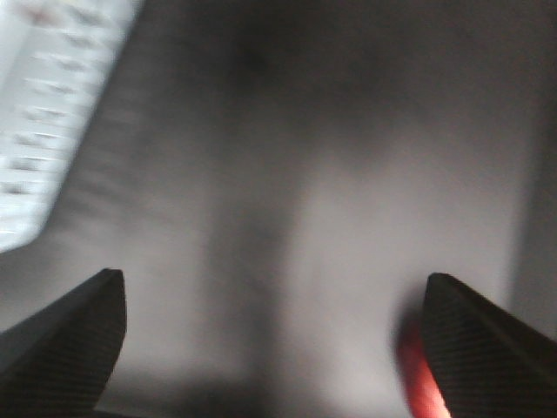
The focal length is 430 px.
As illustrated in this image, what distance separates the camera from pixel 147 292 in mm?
326

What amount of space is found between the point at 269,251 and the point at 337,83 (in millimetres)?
135

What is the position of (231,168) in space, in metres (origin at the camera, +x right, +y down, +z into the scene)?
(-0.036, -0.019, 0.324)

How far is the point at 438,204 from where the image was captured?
0.317 meters

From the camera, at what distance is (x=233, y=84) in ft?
1.065

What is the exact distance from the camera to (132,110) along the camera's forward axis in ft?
1.070

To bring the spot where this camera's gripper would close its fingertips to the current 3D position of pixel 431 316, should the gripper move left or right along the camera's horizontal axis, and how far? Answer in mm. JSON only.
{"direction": "right", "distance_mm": 39}

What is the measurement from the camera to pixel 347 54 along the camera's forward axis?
0.321 m

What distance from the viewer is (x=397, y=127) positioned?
1.045ft

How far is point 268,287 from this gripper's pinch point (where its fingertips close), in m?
0.206

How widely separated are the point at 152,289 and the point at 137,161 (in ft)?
0.320

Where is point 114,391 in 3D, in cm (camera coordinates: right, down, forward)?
(-12.5, 14.9, 32.7)

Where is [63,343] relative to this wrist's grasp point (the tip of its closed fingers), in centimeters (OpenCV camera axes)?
(-4.2, -0.1, -3.7)

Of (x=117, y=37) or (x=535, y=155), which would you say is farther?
(x=535, y=155)

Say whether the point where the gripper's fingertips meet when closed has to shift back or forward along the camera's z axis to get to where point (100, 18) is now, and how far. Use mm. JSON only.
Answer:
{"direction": "forward", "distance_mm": 119}

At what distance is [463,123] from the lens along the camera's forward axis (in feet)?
1.038

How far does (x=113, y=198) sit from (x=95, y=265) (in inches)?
2.08

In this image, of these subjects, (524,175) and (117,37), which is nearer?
(117,37)

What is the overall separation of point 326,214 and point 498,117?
14.2cm

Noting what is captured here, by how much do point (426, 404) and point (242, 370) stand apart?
0.134 meters

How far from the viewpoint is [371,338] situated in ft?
1.048

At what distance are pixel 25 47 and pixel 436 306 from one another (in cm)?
21.0

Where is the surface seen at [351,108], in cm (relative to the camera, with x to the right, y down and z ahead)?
(5.3, -6.4, 32.0)

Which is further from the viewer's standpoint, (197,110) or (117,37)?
(197,110)

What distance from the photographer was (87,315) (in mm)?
93
